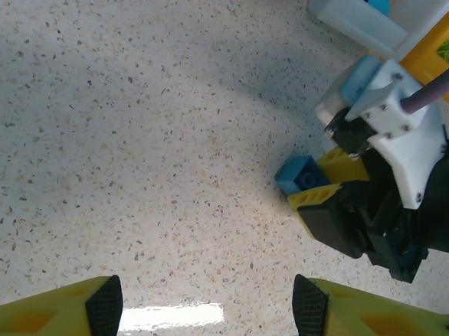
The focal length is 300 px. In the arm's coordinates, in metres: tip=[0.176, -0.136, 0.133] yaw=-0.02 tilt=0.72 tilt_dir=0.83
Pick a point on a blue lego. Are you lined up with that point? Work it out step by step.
Blue lego: at (299, 174)
Going straight down, the gripper lands at: (117, 241)
Offset right in the image ≈ 0.144 m
Offset up in the image ≈ 0.049 m
Image right, in the arm's axes = (cos(yaw), sin(yaw)) = (cos(-0.02), sin(-0.02)) = (1.000, -0.020)
Image up, in the arm's axes = (-sin(yaw), cos(yaw)) = (0.020, 1.000)
Move = offset right × image right + offset up × image up = 0.144 × (1.000, -0.020) + 0.049 × (0.020, 1.000) = (0.145, 0.046) m
Goal = tip + move = (0.176, -0.136) + (0.145, 0.046) = (0.321, -0.090) m
Length of the move = √(0.145² + 0.046²) = 0.152 m
Lined up (within 0.02 m)? 0.152 ≥ 0.02, so no
